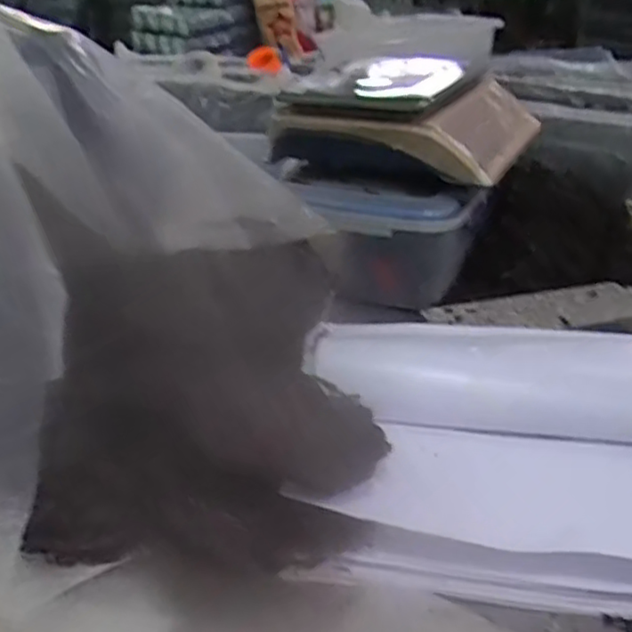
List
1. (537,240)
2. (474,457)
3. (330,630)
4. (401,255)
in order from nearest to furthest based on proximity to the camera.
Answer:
(330,630) → (474,457) → (401,255) → (537,240)

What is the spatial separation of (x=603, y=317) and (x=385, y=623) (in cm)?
53.5

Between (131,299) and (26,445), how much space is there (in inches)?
10.86

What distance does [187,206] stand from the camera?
80.3cm

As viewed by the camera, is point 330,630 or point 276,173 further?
point 276,173

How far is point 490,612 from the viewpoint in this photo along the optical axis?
0.533 m

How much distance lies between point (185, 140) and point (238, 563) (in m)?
0.494

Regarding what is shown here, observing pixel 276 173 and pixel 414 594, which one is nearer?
pixel 414 594

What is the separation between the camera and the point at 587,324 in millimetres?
860

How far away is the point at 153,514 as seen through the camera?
547mm

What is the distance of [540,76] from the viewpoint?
1.589 m

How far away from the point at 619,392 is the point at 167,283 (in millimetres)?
489

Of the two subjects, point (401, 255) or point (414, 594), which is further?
point (401, 255)

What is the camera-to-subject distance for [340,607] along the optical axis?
535mm

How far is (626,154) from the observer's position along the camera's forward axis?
1.206m

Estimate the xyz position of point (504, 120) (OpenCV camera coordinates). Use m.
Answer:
(0.295, -0.306, 1.056)

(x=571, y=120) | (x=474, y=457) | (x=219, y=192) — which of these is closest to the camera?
(x=474, y=457)

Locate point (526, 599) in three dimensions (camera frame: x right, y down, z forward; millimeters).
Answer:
(169, 228, 542)

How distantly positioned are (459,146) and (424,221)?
108mm

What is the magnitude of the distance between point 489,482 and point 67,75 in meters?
0.602

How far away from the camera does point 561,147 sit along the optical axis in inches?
48.38

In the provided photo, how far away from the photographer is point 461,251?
95.9cm

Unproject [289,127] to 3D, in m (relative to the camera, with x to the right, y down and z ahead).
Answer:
(-0.037, -0.269, 0.964)
